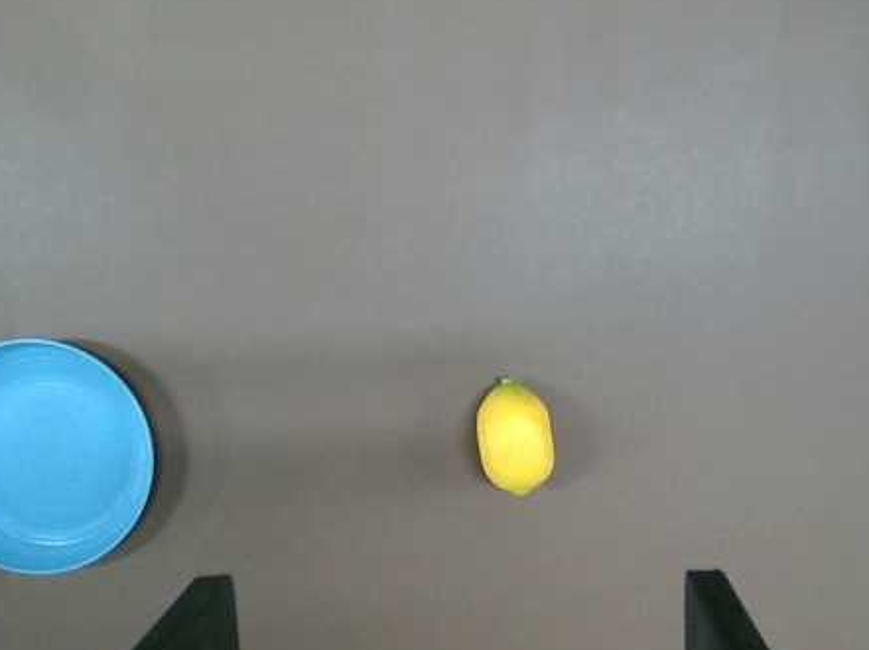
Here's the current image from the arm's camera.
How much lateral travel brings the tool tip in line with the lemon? Right: 0.016 metres.
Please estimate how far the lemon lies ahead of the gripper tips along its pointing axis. Approximately 0.411 metres.
